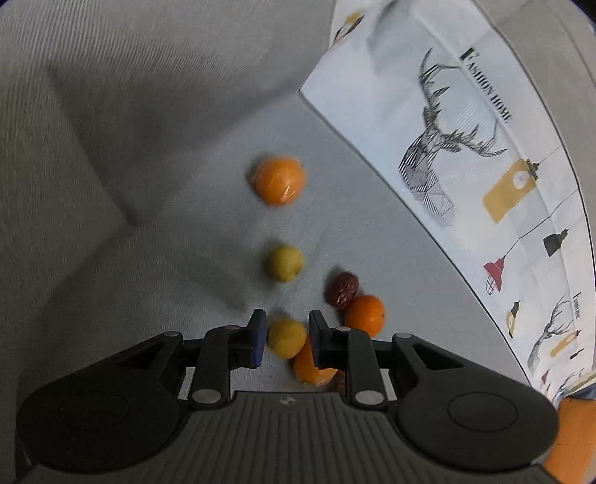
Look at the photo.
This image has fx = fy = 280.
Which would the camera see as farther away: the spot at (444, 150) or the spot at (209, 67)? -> Looks like the spot at (444, 150).
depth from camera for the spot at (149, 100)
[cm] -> About 8.0 centimetres.
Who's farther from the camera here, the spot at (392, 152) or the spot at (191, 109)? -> Farther: the spot at (392, 152)
